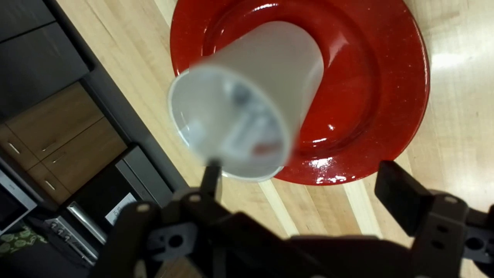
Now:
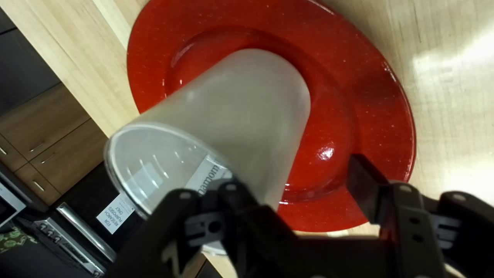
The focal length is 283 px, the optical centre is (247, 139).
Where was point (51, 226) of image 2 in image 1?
[61, 224]
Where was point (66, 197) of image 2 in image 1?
[76, 196]
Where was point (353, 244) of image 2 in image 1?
on the gripper
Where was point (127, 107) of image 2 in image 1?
[160, 79]
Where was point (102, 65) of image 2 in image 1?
[141, 39]
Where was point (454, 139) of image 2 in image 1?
[461, 79]
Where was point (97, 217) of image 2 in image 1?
[106, 216]
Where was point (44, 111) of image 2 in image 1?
[56, 111]
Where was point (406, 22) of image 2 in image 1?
out of view
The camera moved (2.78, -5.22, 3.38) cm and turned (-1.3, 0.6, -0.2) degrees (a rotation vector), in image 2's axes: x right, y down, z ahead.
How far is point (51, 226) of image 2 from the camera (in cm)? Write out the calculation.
Same point in image 1: (61, 224)
Lens distortion: small
Without the rotation = (61, 224) rotated by (1.3, -0.6, 0.2) degrees = (58, 217)
Disparity in y = 217 - 226 = -9 px, too small to triangulate
Estimated depth ≈ 213.1 cm
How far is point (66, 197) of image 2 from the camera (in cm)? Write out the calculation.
Same point in image 1: (76, 196)
Lens distortion: small
Without the rotation = (76, 196) rotated by (1.3, -0.6, 0.2) degrees = (72, 189)
Disparity in y = 189 - 197 = -8 px, too small to triangulate
Estimated depth ≈ 219.2 cm
